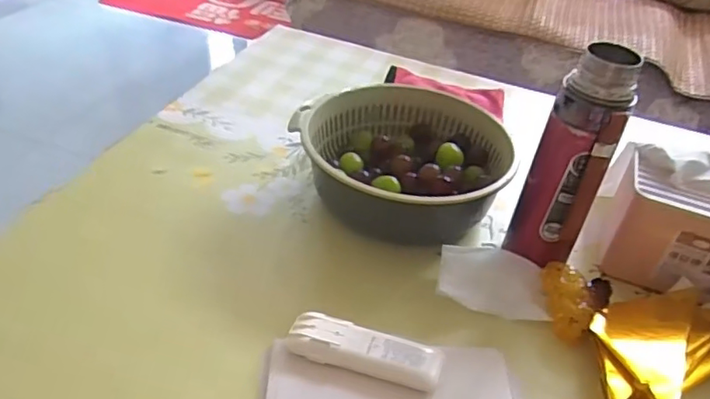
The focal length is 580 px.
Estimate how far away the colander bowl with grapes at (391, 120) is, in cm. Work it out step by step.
Endpoints: (310, 162), (517, 162)
Real size ≈ 22.8 cm
Size in pixels = 517 − 310 = 207 px
Depth = focal length × real size ÷ size in pixels = 580 × 22.8 ÷ 207 = 63.9 cm
